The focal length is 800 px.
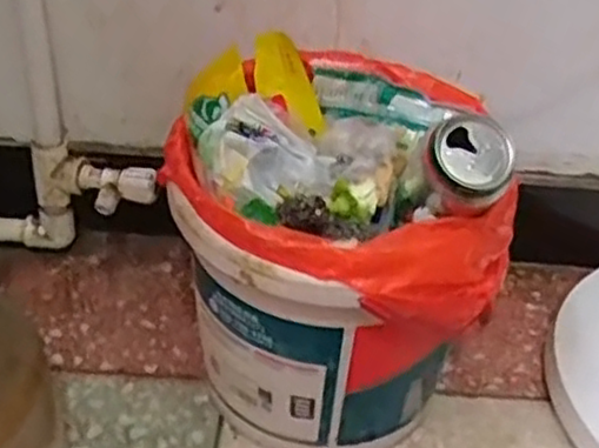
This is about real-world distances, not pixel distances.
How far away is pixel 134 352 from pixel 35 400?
0.20 m

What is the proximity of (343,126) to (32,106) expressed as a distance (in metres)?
0.34

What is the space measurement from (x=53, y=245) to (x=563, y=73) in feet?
1.86

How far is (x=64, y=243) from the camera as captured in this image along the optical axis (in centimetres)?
86.1

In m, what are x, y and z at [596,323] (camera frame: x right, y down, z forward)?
(0.291, 0.098, 0.780)

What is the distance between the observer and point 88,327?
31.99 inches

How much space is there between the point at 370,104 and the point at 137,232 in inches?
13.90

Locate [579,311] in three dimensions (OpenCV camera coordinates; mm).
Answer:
(278, 86, 788)

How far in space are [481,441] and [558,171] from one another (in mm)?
308

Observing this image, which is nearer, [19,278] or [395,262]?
[395,262]

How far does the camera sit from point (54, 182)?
32.41 inches

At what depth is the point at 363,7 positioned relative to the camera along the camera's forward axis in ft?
2.52

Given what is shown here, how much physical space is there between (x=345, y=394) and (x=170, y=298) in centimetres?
28.0

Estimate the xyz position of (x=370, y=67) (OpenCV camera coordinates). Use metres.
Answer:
(0.063, -0.139, 0.706)

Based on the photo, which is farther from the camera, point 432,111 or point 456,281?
point 432,111

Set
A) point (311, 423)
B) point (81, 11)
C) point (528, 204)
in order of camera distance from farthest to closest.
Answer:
point (528, 204), point (81, 11), point (311, 423)

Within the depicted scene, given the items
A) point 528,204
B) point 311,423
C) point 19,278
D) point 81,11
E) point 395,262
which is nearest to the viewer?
point 395,262

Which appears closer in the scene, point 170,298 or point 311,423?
point 311,423

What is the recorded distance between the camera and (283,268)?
1.764 feet

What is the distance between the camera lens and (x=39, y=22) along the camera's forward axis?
0.77 meters

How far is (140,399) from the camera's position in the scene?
74.6 centimetres

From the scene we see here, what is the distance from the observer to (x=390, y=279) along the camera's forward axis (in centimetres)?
53.0

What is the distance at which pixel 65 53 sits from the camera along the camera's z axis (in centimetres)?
78.9
